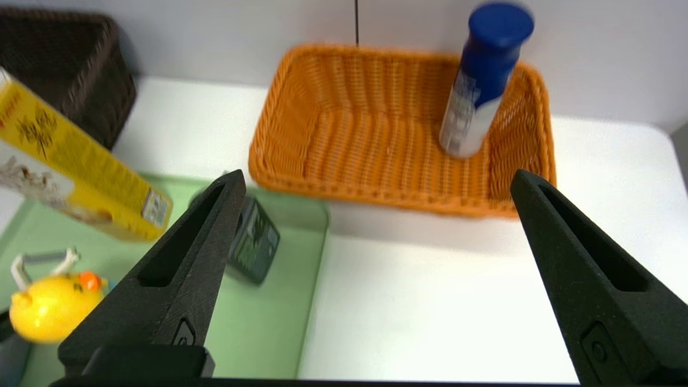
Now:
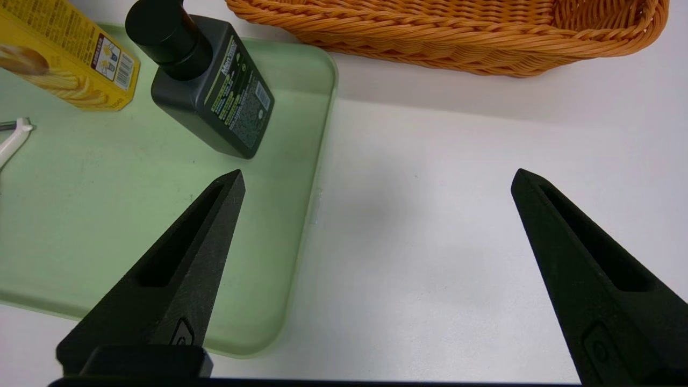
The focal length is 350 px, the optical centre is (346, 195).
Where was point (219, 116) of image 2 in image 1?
[242, 262]
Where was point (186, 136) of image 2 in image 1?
hidden
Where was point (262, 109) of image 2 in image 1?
[271, 247]
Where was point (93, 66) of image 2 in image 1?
[141, 213]
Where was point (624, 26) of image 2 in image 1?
hidden
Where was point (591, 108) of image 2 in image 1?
[526, 244]
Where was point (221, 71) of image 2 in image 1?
[247, 230]
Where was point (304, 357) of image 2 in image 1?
out of view
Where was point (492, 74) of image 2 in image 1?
[450, 216]
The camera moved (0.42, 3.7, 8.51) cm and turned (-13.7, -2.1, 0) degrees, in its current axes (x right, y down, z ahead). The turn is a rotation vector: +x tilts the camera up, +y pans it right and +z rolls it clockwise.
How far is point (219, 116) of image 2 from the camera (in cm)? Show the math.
Same point in image 1: (242, 262)
Lens distortion: small
Corrected for the turn = (242, 262) rotated by (13.7, 2.1, 0) degrees = (257, 177)
Parallax in y = 177 - 116 = 61 px
Pixels from centre = 177 - 195 = -18 px
Depth = (focal length * move down - pixels from centre * move ahead) / parallax = (350 * 3.7 - (-18) * 8.51) / 61 = (1295 - (-153.18)) / 61 = 1448.18 / 61 = 23.7 cm
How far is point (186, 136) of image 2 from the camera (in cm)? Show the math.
Same point in image 1: hidden, so can't triangulate
Depth by eye ≈ 31.7 cm
